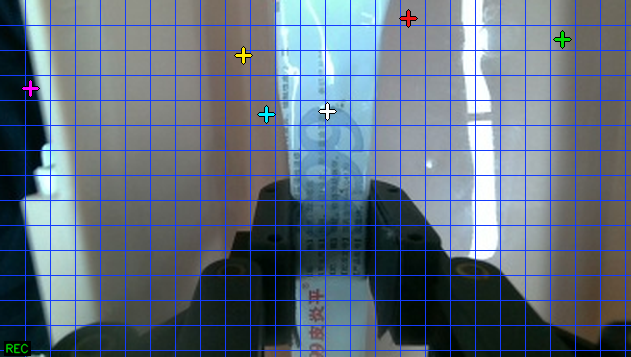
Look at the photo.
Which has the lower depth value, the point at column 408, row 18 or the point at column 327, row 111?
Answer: the point at column 327, row 111
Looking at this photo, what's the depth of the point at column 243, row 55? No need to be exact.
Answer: 174 millimeters
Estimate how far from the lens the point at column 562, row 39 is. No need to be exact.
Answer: 154 millimeters
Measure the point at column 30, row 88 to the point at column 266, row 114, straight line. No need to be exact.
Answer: 180 millimeters
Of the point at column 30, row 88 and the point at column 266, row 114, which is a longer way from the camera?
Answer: the point at column 30, row 88
